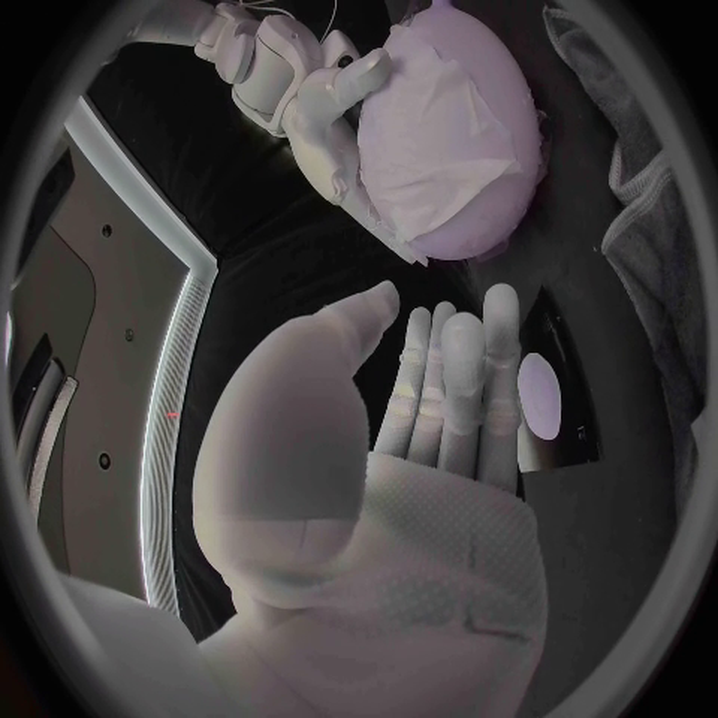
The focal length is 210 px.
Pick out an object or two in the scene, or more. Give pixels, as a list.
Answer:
- dark packet (551, 401)
- white sheet mask (449, 156)

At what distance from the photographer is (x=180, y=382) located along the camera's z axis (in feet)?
2.904

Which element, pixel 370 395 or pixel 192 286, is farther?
pixel 192 286

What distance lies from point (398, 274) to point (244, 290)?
33.14 inches

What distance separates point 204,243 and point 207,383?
87.8cm

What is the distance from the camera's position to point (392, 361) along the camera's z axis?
592 millimetres

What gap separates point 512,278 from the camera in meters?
0.205

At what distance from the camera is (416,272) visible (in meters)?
0.664

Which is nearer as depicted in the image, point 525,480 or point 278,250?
point 525,480

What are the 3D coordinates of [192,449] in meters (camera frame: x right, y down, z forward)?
(-0.833, 0.353, 0.752)

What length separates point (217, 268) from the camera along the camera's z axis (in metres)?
1.217

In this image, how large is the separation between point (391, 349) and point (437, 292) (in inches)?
8.44

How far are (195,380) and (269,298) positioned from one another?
1.943 ft

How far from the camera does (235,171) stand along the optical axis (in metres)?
0.809

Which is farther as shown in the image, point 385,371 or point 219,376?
point 219,376

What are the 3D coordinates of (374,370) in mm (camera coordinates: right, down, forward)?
(37, 25, 602)

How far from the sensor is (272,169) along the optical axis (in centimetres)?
85.3

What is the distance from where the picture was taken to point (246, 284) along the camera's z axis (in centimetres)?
100.8
